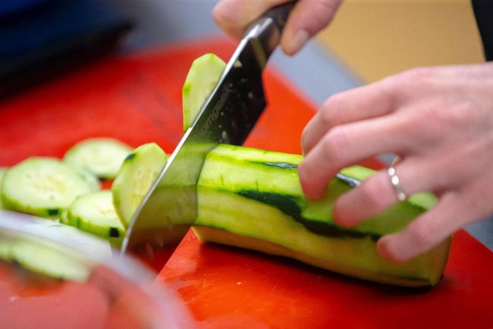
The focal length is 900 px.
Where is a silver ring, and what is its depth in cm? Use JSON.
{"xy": [396, 184], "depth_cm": 48.9}
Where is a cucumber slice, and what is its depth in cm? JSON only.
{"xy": [136, 179], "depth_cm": 53.7}
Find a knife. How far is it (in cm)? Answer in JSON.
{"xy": [203, 137], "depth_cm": 59.3}
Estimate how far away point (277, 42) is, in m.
0.693
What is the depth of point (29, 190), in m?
0.650
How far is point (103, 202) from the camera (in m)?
0.608
